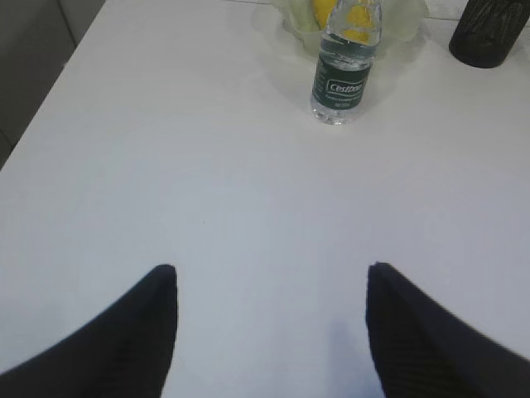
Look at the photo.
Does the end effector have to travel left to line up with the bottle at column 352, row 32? no
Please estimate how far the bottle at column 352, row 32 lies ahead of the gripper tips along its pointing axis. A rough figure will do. 33 centimeters
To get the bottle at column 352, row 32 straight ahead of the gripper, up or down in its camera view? up
